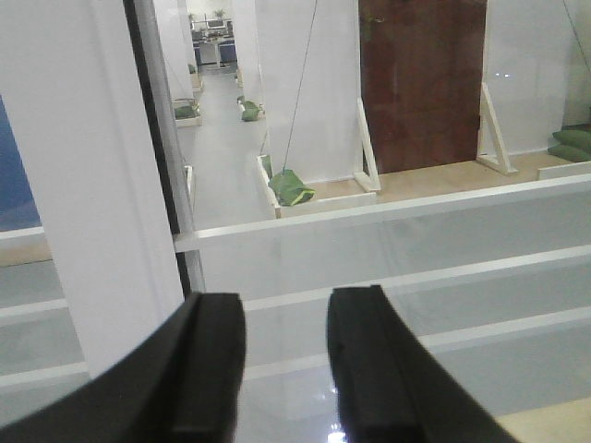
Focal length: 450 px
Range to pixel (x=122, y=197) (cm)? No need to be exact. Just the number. 31
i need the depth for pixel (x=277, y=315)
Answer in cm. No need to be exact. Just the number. 37
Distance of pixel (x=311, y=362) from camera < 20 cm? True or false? False
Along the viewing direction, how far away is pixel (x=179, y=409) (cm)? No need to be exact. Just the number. 8
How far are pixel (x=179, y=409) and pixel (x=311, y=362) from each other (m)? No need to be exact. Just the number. 0.33
